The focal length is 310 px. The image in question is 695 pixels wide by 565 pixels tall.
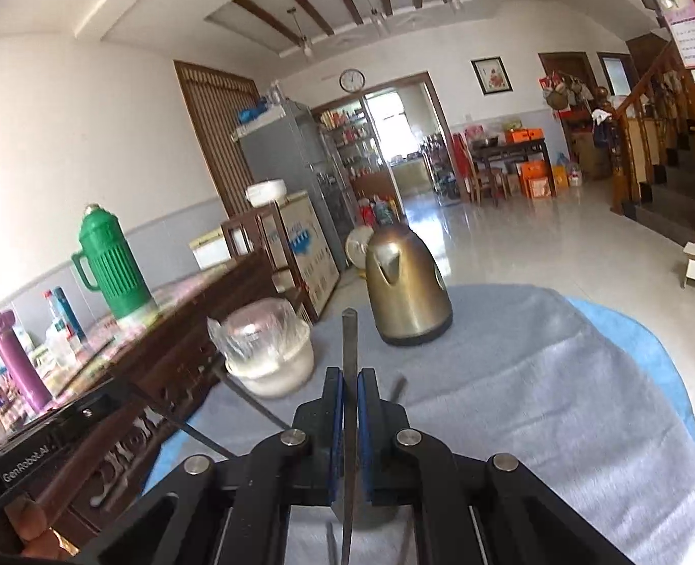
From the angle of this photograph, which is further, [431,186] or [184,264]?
[431,186]

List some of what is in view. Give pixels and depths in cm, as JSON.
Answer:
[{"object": "brass-coloured kettle", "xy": [405, 291], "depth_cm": 53.3}]

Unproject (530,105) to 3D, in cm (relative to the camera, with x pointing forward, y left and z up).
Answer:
(344.4, -266.0, 260.9)

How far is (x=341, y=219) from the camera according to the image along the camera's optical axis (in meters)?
3.276

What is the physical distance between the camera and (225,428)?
0.500 m

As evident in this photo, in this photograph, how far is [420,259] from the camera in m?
0.533

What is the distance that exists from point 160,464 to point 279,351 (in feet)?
1.085

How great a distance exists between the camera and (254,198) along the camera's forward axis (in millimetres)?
2309

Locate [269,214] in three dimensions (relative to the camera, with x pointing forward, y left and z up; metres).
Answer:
(1.657, 0.430, 0.377)

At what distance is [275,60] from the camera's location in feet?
10.702

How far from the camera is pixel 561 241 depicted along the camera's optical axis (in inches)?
81.07

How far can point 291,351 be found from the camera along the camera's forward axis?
0.528 meters

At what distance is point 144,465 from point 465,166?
14.882 feet

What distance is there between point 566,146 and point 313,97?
3879 millimetres

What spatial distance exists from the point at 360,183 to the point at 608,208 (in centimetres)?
334.5

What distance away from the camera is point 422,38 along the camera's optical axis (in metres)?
3.370

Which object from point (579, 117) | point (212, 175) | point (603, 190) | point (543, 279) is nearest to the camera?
point (543, 279)

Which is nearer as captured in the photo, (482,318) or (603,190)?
(482,318)
